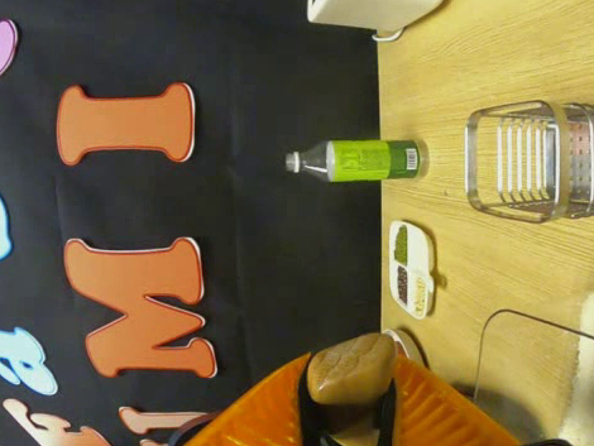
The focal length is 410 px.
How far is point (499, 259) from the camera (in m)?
0.418
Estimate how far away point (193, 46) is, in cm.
73.5
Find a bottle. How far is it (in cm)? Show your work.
Pixel: (340, 161)
Opposite edges: (286, 161), (422, 161)
Apparent size = 422 - 286 = 136 px
Real size: about 19.5 cm
Depth = focal length * real size / apparent size = 410 * 19.5 / 136 = 58.8 cm
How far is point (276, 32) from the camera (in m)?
0.772
